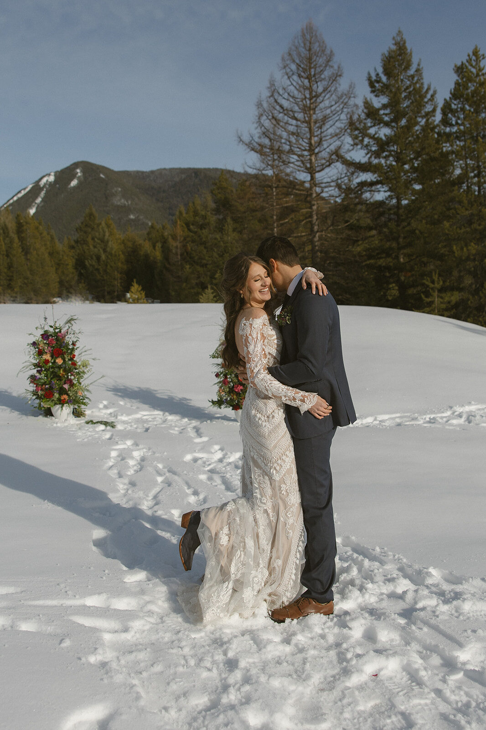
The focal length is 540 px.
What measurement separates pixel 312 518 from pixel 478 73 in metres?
26.0

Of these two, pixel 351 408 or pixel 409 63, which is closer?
pixel 351 408

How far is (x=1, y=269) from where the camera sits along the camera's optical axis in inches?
1296

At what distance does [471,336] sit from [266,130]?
1268cm

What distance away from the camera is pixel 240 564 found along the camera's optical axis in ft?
8.12

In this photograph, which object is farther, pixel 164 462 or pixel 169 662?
pixel 164 462

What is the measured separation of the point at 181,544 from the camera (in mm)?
2658

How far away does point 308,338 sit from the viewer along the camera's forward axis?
7.79 feet

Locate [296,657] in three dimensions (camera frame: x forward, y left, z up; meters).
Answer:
(2.12, -0.21, -1.16)

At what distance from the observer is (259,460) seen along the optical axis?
2.55 metres

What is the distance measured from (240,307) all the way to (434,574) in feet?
5.51

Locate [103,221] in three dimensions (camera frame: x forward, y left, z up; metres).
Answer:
(45.25, 11.74, 12.13)

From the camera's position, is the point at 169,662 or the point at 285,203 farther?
the point at 285,203

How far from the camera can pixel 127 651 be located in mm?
2047

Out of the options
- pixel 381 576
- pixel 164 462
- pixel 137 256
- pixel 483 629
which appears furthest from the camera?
pixel 137 256

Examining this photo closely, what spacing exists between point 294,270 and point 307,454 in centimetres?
89

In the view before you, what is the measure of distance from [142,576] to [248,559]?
668 millimetres

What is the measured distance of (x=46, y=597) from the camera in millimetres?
2365

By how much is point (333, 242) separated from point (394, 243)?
378cm

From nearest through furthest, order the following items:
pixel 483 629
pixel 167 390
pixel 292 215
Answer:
pixel 483 629, pixel 167 390, pixel 292 215

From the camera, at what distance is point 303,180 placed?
20.6m

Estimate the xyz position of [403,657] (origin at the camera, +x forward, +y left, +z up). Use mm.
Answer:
(2076, -622, -1131)

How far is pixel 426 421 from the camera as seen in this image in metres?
6.71
